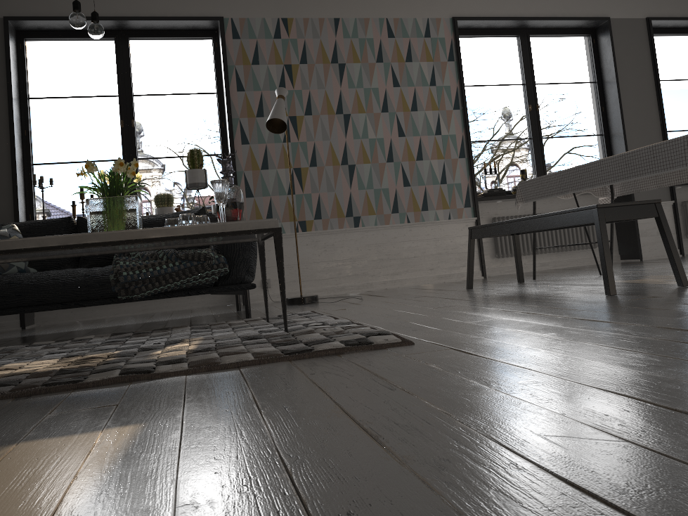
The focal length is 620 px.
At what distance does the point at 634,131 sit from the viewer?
6.56 m

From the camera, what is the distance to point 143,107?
35.1m

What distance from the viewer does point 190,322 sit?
422cm

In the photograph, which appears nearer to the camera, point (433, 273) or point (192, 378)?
point (192, 378)

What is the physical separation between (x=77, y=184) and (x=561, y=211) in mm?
34831

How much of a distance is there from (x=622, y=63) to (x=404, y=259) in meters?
3.28

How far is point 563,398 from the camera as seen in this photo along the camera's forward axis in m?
1.18

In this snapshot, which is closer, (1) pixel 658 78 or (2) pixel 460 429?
(2) pixel 460 429

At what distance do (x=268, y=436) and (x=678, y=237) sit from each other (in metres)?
6.63

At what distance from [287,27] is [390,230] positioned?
2.14 m

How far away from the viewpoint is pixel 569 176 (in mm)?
4278

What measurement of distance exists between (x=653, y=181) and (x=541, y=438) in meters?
4.27

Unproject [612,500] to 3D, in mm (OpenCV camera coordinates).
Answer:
(298, 269, 713)

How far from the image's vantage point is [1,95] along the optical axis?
5.12m

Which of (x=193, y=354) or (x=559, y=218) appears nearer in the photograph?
(x=193, y=354)

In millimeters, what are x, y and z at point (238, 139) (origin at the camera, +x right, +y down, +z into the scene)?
(-956, -1073, 5576)

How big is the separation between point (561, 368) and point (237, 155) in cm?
453

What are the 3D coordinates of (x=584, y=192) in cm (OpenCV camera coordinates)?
(196, -54, 503)

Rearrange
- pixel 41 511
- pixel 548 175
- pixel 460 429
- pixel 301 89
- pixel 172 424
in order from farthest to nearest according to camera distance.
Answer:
pixel 301 89, pixel 548 175, pixel 172 424, pixel 460 429, pixel 41 511

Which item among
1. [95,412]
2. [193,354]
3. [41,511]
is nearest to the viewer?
[41,511]

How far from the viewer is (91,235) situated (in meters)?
2.50

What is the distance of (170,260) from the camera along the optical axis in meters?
3.80

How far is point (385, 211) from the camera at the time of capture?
5880mm
